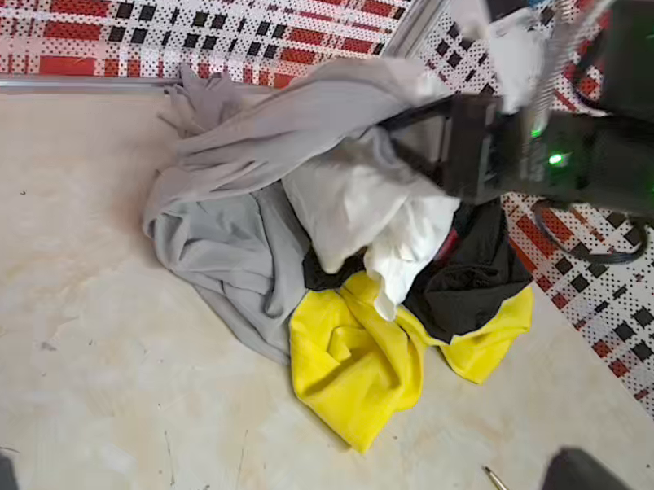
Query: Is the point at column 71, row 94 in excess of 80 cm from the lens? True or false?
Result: false
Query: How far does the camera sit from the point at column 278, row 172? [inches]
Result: approx. 18.6 in
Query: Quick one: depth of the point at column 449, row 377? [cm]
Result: approx. 62.4 cm
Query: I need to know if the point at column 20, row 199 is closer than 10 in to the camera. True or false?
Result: false
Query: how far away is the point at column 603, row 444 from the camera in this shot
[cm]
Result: approx. 68.8 cm
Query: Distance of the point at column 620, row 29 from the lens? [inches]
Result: approx. 12.2 in
